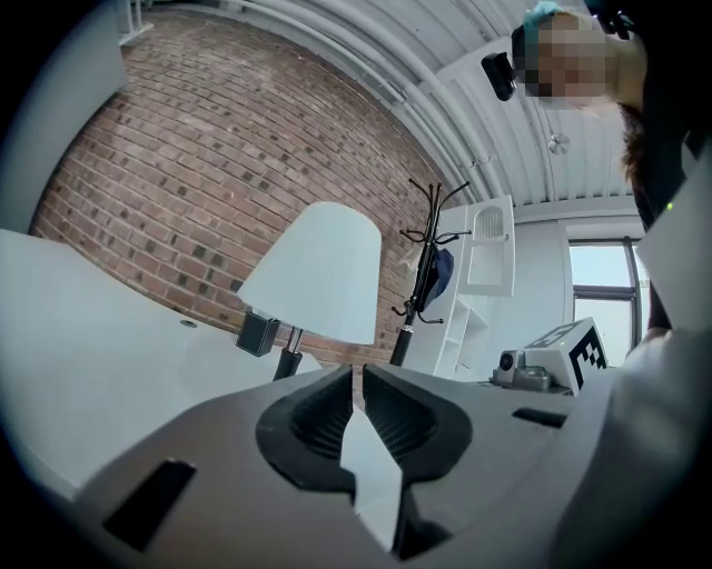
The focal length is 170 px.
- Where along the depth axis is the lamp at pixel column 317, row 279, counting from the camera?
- The camera is 0.175 m from the lamp at pixel column 317, row 279.
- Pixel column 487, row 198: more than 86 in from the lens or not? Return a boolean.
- False
